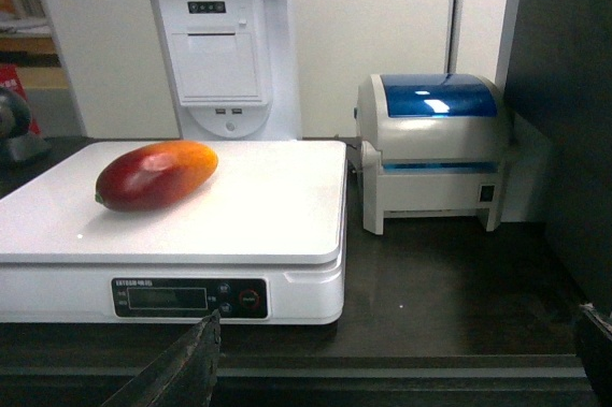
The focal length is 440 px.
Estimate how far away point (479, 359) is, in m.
0.385
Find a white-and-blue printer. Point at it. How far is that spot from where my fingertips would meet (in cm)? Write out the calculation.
Where the fingertips would meet: pixel (390, 326), depth ≈ 10.1 cm
White-and-blue printer: pixel (432, 150), depth ≈ 49.1 cm
Forward = object depth − fingertip depth = 49.1 − 10.1 = 39.0 cm
Right of the fingertips ≈ 8.3 cm
Down from the fingertips ≈ -11.1 cm
Distance = √(forward² + right² + down²) = √(39.0² + 8.3² + (-11.1)²) = 41.4 cm
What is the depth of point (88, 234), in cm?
38.0
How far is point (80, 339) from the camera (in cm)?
39.0
